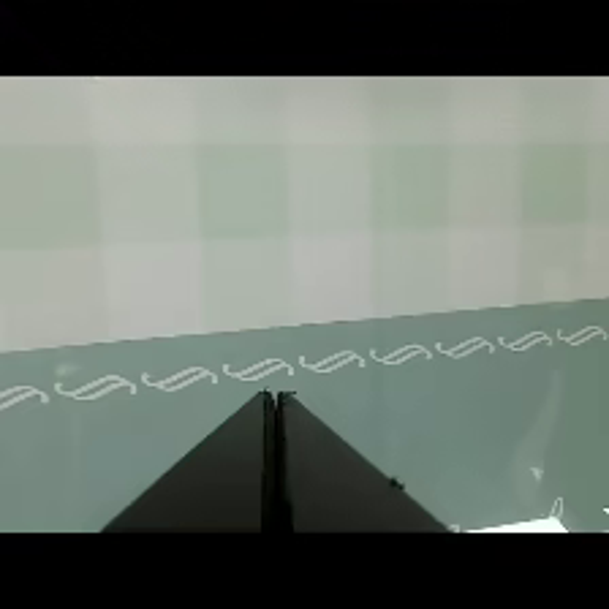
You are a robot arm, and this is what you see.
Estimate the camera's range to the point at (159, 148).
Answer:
Approx. 26.4 cm.
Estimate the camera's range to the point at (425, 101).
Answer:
Approx. 29.6 cm.
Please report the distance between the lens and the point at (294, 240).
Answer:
Approx. 28.8 cm.
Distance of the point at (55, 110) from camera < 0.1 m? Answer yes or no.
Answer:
No.
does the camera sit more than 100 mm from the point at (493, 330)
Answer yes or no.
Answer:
Yes.
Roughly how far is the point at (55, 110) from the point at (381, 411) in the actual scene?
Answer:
Approx. 19.4 cm.
